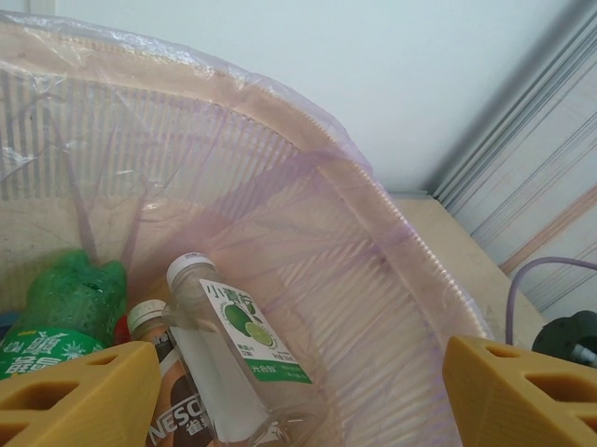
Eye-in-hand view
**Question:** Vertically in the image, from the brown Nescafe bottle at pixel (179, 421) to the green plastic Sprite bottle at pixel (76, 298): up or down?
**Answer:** up

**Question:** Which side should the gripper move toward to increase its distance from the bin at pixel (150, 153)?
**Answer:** right

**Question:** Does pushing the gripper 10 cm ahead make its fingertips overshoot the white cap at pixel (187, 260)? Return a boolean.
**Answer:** False

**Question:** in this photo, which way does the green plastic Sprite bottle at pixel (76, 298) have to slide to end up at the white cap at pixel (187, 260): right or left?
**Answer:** right

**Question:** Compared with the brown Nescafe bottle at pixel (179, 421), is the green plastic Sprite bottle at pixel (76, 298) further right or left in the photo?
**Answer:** left

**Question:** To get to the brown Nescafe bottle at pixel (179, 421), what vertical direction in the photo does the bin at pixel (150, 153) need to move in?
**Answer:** down

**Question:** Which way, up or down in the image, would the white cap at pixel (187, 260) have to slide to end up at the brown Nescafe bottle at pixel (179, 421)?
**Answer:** down

